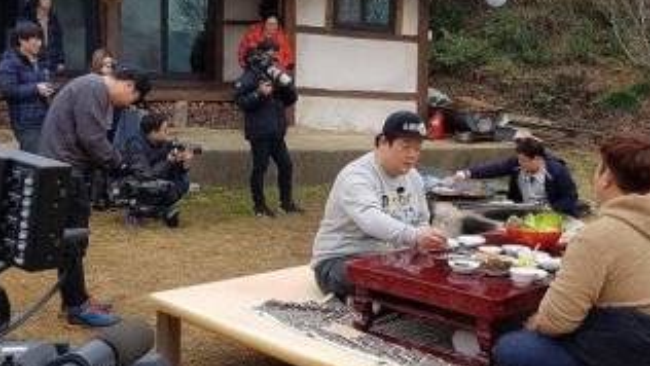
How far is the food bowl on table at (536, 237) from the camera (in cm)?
424.6
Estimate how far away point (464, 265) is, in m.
3.643
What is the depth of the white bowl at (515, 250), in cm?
397.9
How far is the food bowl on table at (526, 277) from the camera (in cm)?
346.9
